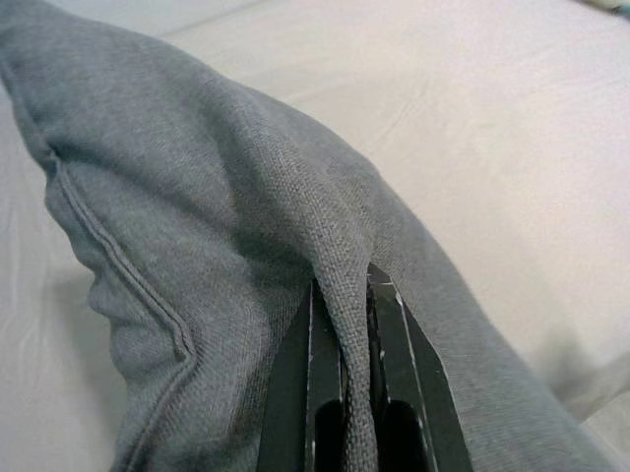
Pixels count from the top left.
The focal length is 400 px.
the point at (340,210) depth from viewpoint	9.7 cm
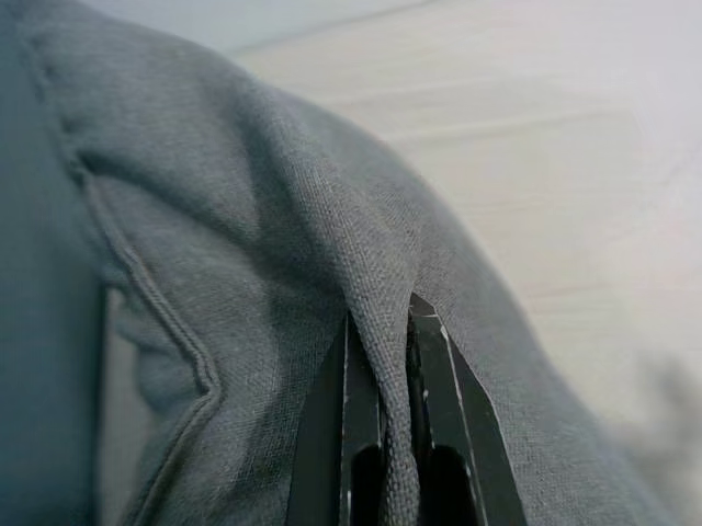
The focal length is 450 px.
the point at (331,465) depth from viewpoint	6.2 cm
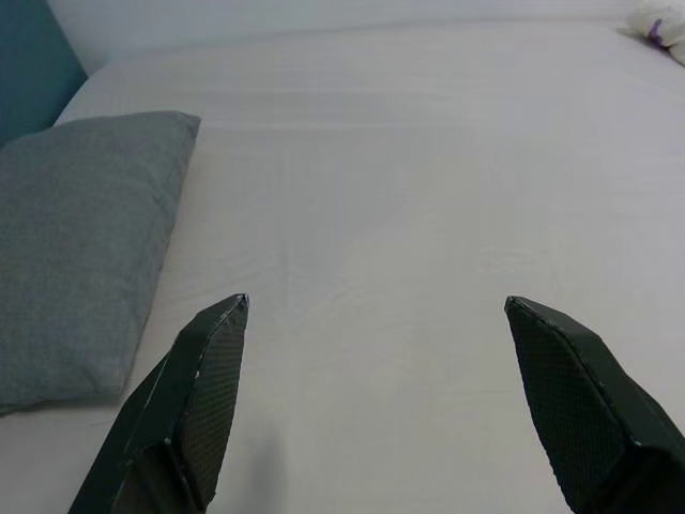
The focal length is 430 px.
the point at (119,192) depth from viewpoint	44.3 cm
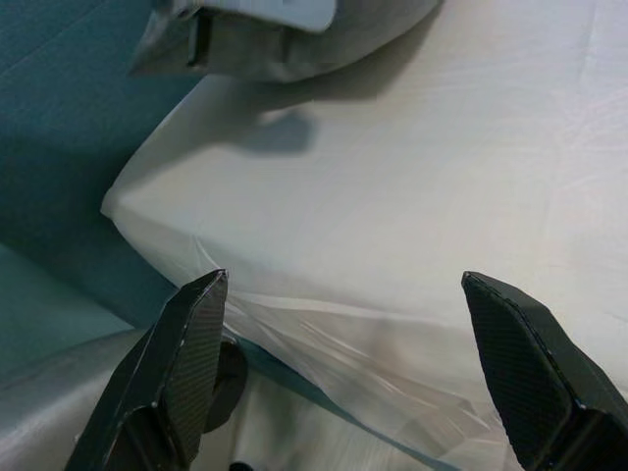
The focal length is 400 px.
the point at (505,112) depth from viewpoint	27.9 cm
